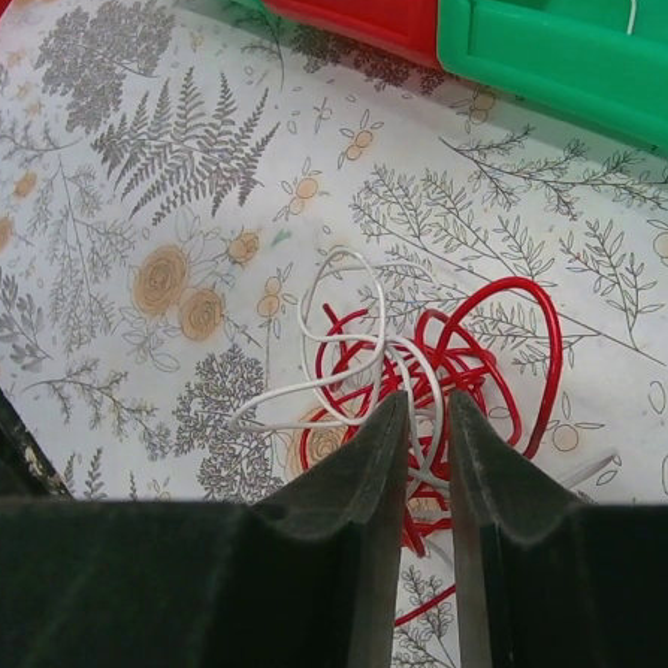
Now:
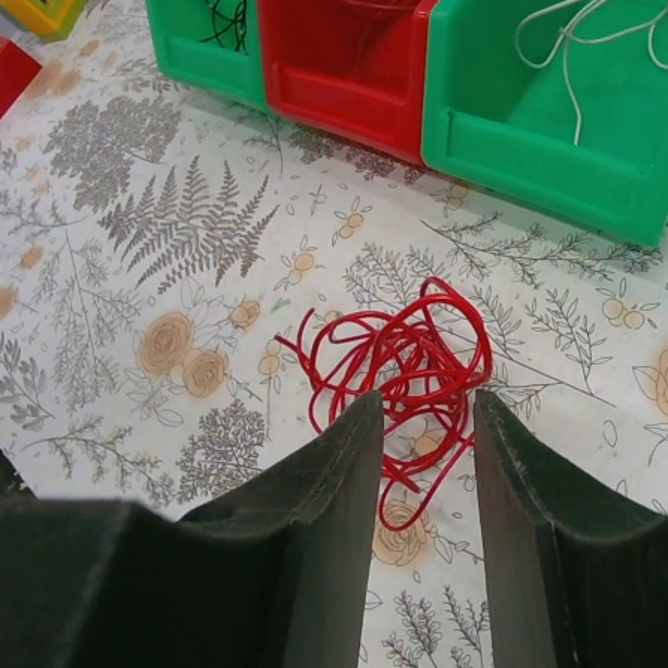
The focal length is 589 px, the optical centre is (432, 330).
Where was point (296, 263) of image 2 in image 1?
[298, 190]
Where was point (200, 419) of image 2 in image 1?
[197, 364]
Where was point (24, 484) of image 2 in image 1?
[26, 428]
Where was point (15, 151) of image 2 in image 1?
[7, 67]
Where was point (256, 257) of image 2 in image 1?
[255, 183]
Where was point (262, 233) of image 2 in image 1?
[261, 156]
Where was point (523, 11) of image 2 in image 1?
out of view
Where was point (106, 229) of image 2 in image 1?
[99, 153]
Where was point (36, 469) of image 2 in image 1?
[36, 413]
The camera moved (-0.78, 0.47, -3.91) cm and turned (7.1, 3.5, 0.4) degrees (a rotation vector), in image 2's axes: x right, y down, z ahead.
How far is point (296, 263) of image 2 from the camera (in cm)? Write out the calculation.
Same point in image 1: (298, 190)
Lens distortion: small
Corrected for the turn = (298, 190) rotated by (-7.1, -3.5, -0.4) degrees = (262, 265)
Shift in x = 262 - 296 = -34 px
Pixels from centre = 262 - 432 = -170 px
Depth = (focal length * move right - pixels from centre * move ahead) / shift = (589 * (-0.78) - (-170) * (-3.91)) / (-34) = (-459.42 - 664.7) / (-34) = -1124.12 / (-34) = 33.1 cm
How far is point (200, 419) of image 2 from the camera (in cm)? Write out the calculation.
Same point in image 1: (197, 364)
Lens distortion: small
Corrected for the turn = (197, 364) rotated by (-7.1, -3.5, -0.4) degrees = (151, 442)
Shift in x = 151 - 200 = -49 px
Pixels from centre = 151 - 432 = -281 px
Depth = (focal length * move right - pixels from centre * move ahead) / shift = (589 * (-0.78) - (-281) * (-3.91)) / (-49) = (-459.42 - 1098.71) / (-49) = -1558.13 / (-49) = 31.8 cm
